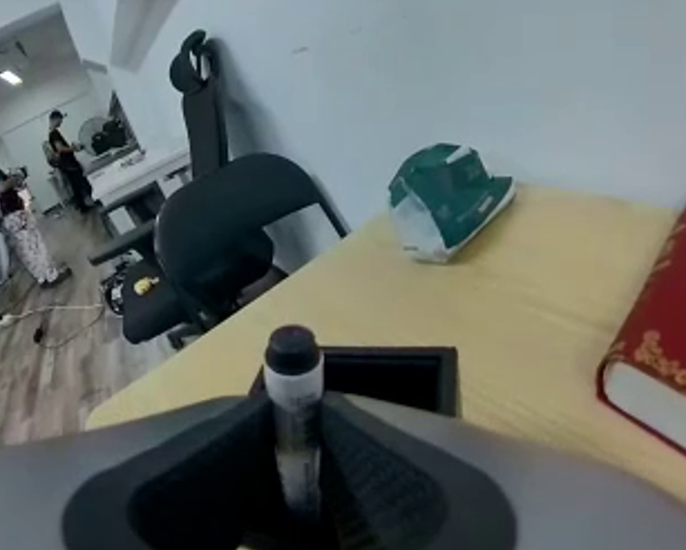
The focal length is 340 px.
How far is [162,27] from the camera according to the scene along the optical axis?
111.9 cm

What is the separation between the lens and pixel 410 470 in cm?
7.6

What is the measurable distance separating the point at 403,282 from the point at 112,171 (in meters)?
1.93

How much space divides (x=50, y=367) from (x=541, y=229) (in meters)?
2.38

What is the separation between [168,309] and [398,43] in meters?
0.98

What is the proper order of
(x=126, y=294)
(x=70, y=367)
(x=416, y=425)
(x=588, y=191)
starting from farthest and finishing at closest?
(x=70, y=367) → (x=126, y=294) → (x=588, y=191) → (x=416, y=425)

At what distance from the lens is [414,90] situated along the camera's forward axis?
19.41 inches

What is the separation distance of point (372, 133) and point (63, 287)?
10.231ft

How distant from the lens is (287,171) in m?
0.85

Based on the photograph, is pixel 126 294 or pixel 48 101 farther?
pixel 48 101

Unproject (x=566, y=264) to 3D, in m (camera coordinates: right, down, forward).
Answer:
(0.219, -0.005, 0.308)

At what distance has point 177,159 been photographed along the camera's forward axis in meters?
1.48

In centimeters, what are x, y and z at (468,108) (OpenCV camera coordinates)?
(18.7, -23.4, 44.4)

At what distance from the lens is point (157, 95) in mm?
1773

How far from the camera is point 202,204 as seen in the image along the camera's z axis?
2.502 ft

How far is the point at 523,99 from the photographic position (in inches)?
14.81

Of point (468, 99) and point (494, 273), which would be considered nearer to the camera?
point (494, 273)

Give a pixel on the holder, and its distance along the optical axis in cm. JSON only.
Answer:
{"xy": [407, 381], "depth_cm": 14.7}
